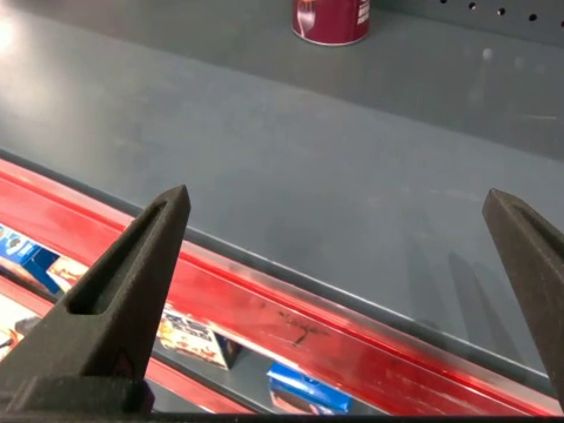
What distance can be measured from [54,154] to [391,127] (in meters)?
0.22

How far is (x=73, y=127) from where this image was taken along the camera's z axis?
27.4 centimetres

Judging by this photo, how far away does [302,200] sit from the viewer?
0.23 m

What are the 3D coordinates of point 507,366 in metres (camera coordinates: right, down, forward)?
(0.102, 0.070, 0.166)

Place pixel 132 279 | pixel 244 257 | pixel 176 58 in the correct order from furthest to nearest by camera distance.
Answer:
pixel 176 58 → pixel 244 257 → pixel 132 279

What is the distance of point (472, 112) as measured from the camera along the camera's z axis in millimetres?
267

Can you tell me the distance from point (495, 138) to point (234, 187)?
0.586 feet

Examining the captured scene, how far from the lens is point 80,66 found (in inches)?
12.45

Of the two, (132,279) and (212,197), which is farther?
(212,197)

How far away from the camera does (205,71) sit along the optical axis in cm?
30.8

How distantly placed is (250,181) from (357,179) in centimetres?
6.7

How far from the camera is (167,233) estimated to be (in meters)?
0.10

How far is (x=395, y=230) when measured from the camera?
0.22 metres

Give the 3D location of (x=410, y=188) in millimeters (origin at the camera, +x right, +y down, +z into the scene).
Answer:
(80, -14, 233)

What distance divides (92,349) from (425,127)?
24.8 centimetres

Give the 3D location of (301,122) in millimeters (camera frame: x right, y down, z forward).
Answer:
(14, -63, 272)

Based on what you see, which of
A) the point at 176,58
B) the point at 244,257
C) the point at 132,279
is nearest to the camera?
the point at 132,279

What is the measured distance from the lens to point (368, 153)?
252mm

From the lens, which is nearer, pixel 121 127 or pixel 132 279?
pixel 132 279

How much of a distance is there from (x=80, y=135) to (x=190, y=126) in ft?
0.24

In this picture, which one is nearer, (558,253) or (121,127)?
(558,253)

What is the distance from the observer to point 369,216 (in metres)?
0.22

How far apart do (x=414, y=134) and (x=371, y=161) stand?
4.0 cm
